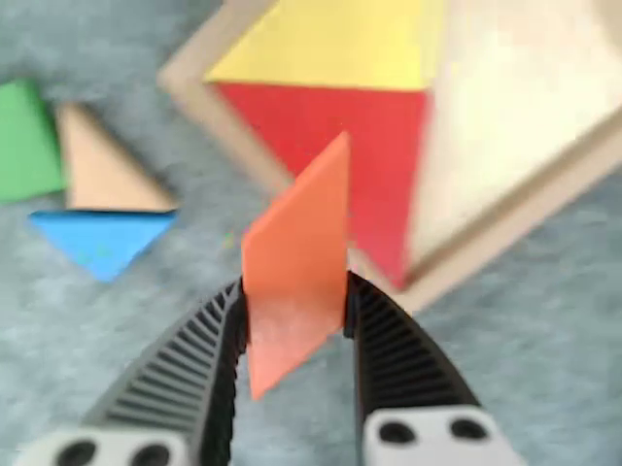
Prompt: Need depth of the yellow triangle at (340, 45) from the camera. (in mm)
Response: I'd say 127mm.

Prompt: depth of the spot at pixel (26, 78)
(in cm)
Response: The spot at pixel (26, 78) sits about 14.4cm away.

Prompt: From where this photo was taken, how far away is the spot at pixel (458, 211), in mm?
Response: It's roughly 149mm from the lens.

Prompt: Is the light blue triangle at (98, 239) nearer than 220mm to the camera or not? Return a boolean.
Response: True

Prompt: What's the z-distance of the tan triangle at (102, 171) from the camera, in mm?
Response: I'd estimate 142mm.

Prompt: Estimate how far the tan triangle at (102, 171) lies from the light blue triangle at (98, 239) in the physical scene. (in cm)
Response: The distance is about 2.5cm.

